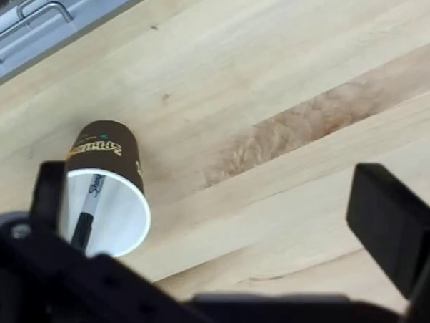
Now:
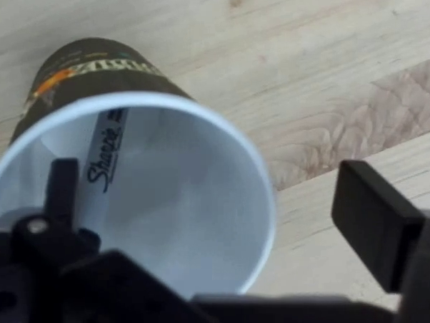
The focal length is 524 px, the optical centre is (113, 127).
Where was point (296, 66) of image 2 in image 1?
[206, 122]
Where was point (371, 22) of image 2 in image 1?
[242, 97]
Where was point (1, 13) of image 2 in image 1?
[56, 114]
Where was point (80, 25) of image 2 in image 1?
[93, 115]
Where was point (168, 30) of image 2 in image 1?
[135, 113]
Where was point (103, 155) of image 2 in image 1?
[95, 181]
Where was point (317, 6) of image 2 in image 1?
[209, 93]
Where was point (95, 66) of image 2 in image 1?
[84, 148]
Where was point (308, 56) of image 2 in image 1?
[212, 116]
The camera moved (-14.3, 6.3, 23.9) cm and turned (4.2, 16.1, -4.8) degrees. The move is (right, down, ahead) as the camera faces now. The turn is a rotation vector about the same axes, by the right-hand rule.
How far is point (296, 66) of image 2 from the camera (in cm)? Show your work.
Same point in image 1: (206, 122)
Lens distortion: small
Corrected for the turn = (206, 122) rotated by (-4.2, -16.1, 4.8) degrees = (56, 162)
Shift in x = 56 − 296 = -240 px
Pixels from centre = 56 − 113 = -57 px
Depth = (focal length × move right − pixels from centre × move ahead) / shift = (524 × (-14.3) − (-57) × 23.9) / (-240) = (-7493.2 − (-1362.3)) / (-240) = -6130.9 / (-240) = 25.5 cm
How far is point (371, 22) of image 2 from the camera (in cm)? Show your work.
Same point in image 1: (242, 97)
Lens distortion: small
Corrected for the turn = (242, 97) rotated by (-4.2, -16.1, 4.8) degrees = (93, 140)
Shift in x = 93 − 371 = -278 px
Pixels from centre = 93 − 113 = -20 px
Depth = (focal length × move right − pixels from centre × move ahead) / shift = (524 × (-14.3) − (-20) × 23.9) / (-278) = (-7493.2 − (-478)) / (-278) = -7015.2 / (-278) = 25.2 cm
